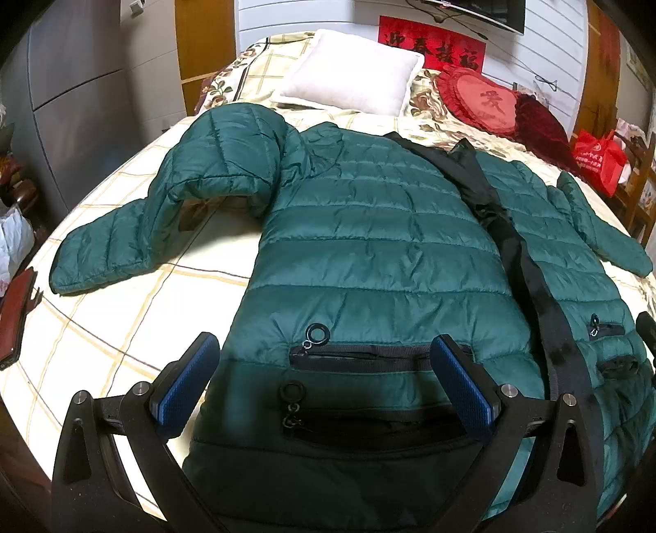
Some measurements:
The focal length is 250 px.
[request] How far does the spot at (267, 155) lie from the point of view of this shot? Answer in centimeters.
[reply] Roughly 20.9 cm.
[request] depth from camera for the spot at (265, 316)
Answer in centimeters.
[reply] Looks like 14.8 cm.
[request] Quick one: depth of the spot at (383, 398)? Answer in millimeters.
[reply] That's 117 mm.
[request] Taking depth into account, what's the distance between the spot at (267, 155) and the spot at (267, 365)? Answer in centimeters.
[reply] Roughly 17.5 cm in a straight line.
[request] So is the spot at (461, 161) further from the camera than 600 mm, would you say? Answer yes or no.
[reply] No
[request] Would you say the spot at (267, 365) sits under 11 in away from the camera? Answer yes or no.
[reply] Yes
